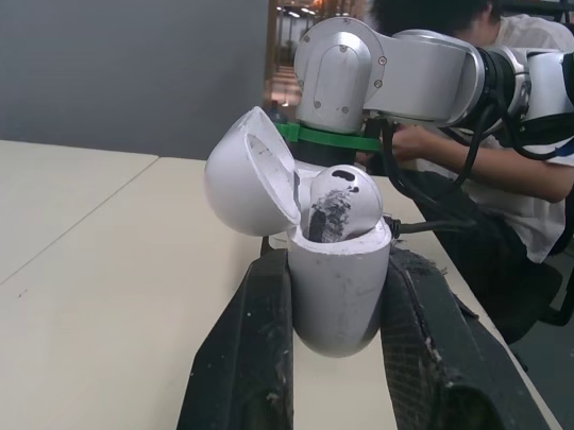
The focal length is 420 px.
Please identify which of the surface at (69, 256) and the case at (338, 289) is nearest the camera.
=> the case at (338, 289)
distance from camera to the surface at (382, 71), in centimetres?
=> 26.3 cm
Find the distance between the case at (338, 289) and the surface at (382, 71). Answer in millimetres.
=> 219 mm
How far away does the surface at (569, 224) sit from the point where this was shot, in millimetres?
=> 943 mm
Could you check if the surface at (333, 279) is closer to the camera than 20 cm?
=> yes
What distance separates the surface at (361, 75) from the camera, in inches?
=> 10.2 in
